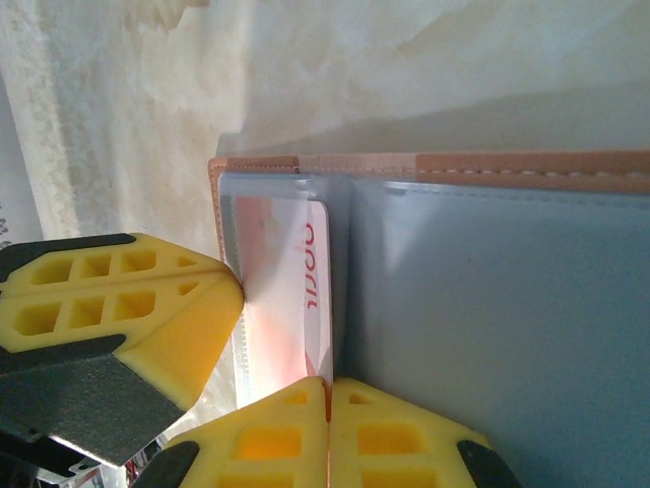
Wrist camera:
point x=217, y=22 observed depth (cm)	12.8
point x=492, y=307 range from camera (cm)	7.5
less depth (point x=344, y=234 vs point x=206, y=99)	point x=344, y=234
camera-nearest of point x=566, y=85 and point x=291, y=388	point x=566, y=85
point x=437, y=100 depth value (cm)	7.9
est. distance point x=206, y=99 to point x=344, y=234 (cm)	8.4
